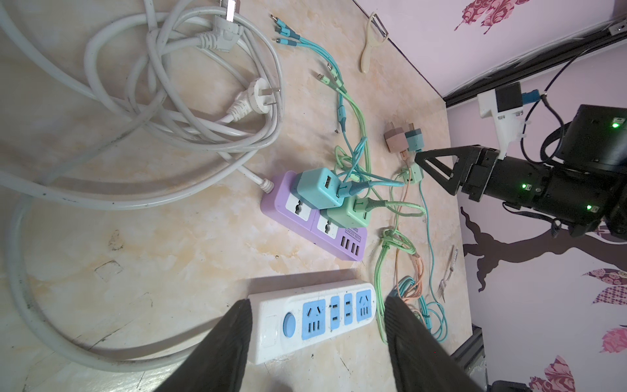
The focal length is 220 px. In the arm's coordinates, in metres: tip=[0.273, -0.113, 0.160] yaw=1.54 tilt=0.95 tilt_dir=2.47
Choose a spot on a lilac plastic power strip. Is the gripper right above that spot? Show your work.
Lilac plastic power strip: pixel (276, 195)
Spot straight below the gripper: (210, 277)
Error right in the image ≈ 0.049 m
Error up in the image ≈ 0.075 m
Image right, in the arm's axes = (cos(yaw), sin(yaw)) = (cos(1.54), sin(1.54)) = (0.031, 1.000)
Image up, in the arm's axes = (-sin(yaw), cos(yaw)) = (-1.000, 0.031)
Move = error right × image right + error up × image up = 0.049 × (0.031, 1.000) + 0.075 × (-1.000, 0.031) = (-0.073, 0.051) m
Goal = tip + move = (0.273, -0.113) + (-0.073, 0.051) = (0.200, -0.062) m
Distance to move = √((-0.073)² + 0.051²) = 0.089 m
Lined up (within 0.02 m)? 0.089 ≥ 0.02, so no
